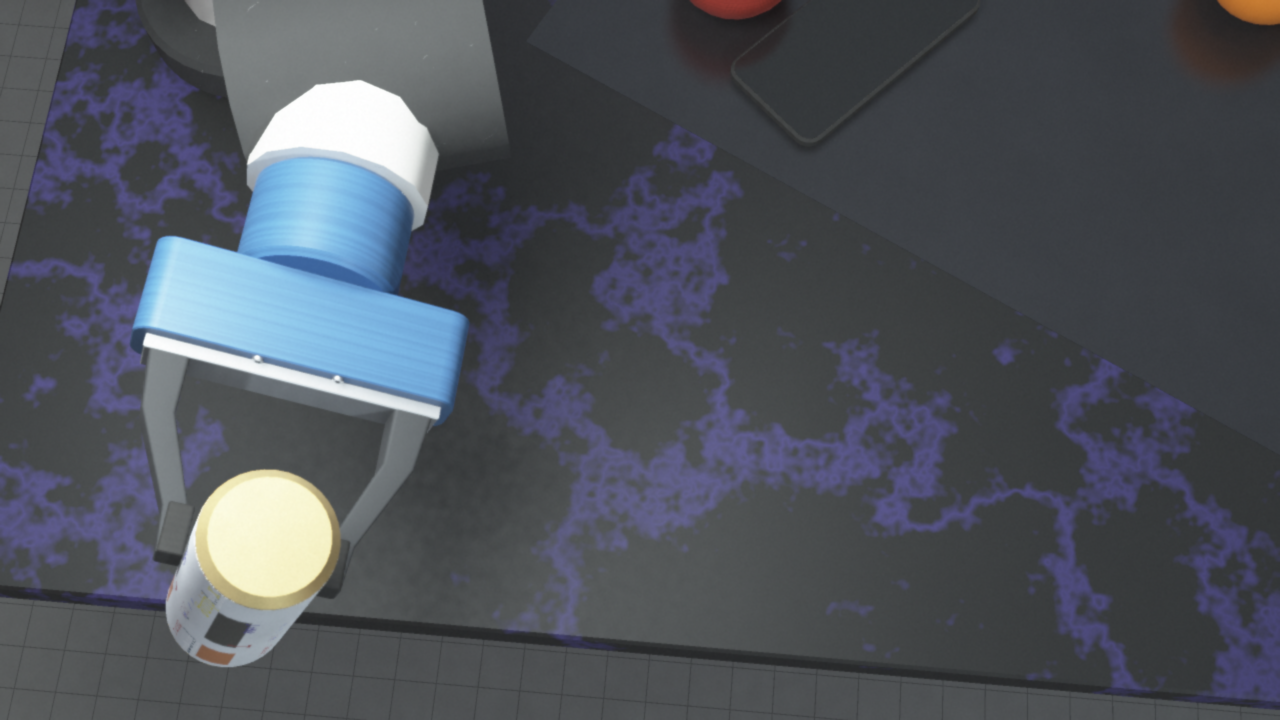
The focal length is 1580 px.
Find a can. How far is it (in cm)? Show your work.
Pixel: (251, 566)
Endpoints: (195, 524), (302, 611)
Size in pixels = sqrt((302 - 195)**2 + (611 - 524)**2) = 138 px
Actual size ~ 5.1 cm
Distance = focal length * actual size / size in pixels = 1580 * 5.1 / 138 = 58.4 cm
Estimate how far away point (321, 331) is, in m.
0.667
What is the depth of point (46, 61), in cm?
168.7
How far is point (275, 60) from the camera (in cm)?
68.4
